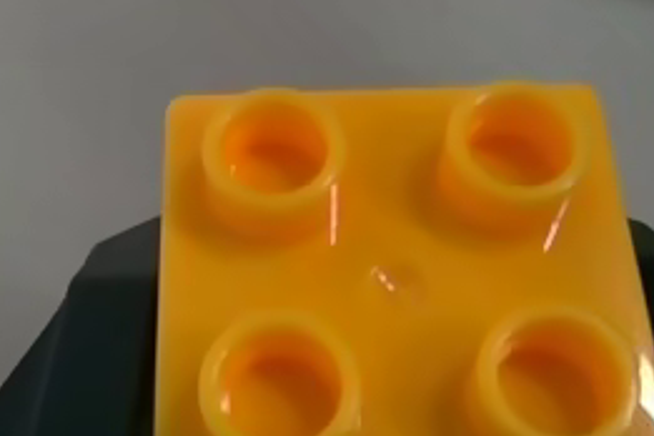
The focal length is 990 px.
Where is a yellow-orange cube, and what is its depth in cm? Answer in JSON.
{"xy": [412, 399], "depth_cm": 6.6}
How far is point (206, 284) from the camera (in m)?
0.07
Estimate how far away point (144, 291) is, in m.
0.08
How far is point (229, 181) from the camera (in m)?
0.07
